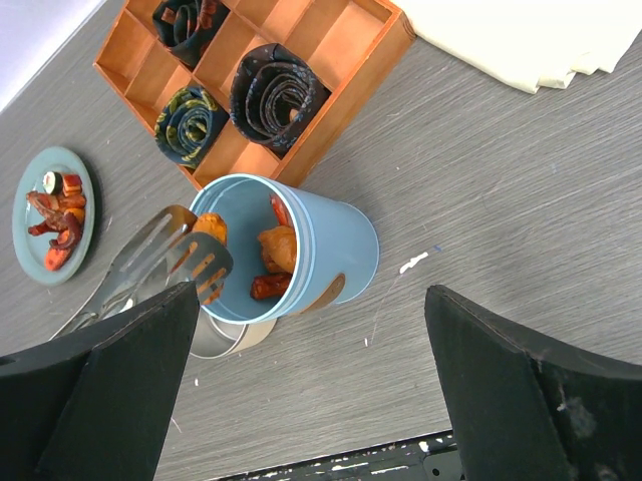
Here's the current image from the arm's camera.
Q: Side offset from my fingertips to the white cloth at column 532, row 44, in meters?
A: 0.176 m right to line up with the white cloth at column 532, row 44.
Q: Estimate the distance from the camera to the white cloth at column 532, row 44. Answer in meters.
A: The white cloth at column 532, row 44 sits about 0.313 m away.
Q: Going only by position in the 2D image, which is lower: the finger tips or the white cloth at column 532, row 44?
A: In the 2D image, the finger tips appear lower than the white cloth at column 532, row 44.
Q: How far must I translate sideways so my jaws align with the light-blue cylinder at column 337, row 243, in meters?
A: Around 0.019 m right.
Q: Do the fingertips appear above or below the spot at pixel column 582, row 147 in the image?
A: The fingertips appear below the spot at pixel column 582, row 147 in the image.
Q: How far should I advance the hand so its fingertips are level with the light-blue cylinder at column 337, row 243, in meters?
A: 0.109 m.
